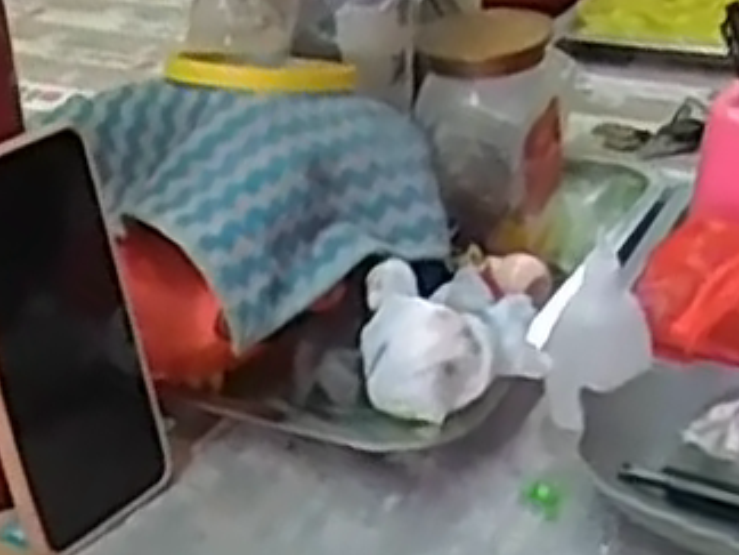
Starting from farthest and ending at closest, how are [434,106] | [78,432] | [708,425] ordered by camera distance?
1. [434,106]
2. [78,432]
3. [708,425]

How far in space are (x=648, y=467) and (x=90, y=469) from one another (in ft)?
0.790

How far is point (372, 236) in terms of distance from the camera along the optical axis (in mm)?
657

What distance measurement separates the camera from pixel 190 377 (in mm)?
640

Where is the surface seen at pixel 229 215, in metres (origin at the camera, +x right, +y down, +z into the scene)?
(-0.059, -0.026, 0.607)

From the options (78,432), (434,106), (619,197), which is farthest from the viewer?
(619,197)

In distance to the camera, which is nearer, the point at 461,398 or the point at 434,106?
the point at 461,398

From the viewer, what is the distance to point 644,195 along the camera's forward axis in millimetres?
823

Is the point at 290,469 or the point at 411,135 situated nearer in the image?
the point at 290,469

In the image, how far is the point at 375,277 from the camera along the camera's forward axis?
25.14 inches

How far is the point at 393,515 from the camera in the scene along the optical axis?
0.588m

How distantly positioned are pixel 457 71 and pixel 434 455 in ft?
0.696

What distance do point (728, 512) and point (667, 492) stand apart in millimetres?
25

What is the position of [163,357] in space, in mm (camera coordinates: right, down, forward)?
(-92, 36, 637)

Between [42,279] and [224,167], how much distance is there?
0.344ft

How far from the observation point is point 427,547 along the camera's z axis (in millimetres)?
571

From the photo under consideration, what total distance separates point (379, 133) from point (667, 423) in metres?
0.190

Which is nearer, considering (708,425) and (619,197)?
(708,425)

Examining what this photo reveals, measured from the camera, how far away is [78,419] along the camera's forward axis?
2.245 feet

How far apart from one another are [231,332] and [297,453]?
0.205 feet

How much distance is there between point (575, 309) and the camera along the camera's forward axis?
2.057 feet

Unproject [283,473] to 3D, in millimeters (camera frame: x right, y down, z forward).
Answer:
(-37, 84, 618)

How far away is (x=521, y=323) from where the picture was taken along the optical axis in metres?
0.632
